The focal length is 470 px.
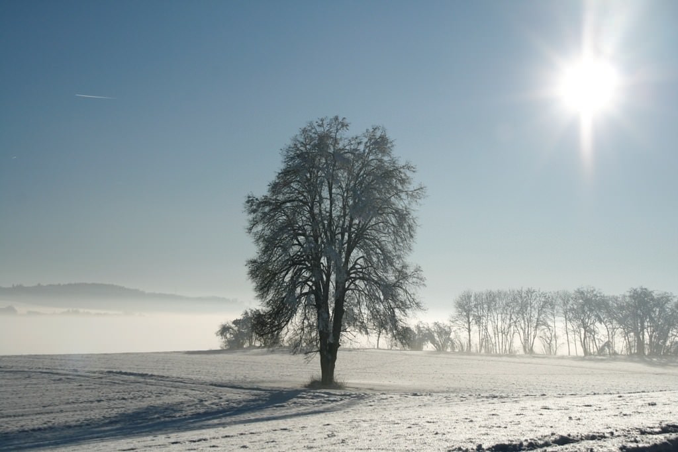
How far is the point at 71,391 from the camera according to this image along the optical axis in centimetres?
2198

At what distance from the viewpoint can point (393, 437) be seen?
9305 millimetres

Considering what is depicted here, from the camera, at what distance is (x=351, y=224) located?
25250 millimetres

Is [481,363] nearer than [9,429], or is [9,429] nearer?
[9,429]

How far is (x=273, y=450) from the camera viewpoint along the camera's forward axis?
28.0 feet

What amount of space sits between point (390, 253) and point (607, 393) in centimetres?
1193

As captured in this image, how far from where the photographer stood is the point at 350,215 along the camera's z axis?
2461 centimetres

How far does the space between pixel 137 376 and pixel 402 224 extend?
1792cm

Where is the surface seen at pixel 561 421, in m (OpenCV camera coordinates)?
(4.84, 4.26, 10.30)

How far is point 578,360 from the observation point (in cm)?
6359

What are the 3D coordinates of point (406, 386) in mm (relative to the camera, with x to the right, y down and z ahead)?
(3726, 8834, 26000)

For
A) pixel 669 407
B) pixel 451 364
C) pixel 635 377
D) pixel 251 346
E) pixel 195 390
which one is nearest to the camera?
pixel 669 407

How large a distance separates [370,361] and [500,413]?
40004mm

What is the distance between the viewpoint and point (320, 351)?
25.3 meters

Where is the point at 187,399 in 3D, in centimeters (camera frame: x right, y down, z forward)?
(-639, 733, 2000)

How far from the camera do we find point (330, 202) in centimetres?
2561

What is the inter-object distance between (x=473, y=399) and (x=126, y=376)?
2016 cm

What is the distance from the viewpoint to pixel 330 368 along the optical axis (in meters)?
25.0

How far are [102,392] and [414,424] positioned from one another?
16.8 m

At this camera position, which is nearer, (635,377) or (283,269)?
(283,269)

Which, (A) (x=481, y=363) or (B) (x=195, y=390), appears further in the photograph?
(A) (x=481, y=363)

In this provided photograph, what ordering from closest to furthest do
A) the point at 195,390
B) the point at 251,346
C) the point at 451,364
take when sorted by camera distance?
1. the point at 195,390
2. the point at 451,364
3. the point at 251,346

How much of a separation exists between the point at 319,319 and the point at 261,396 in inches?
178
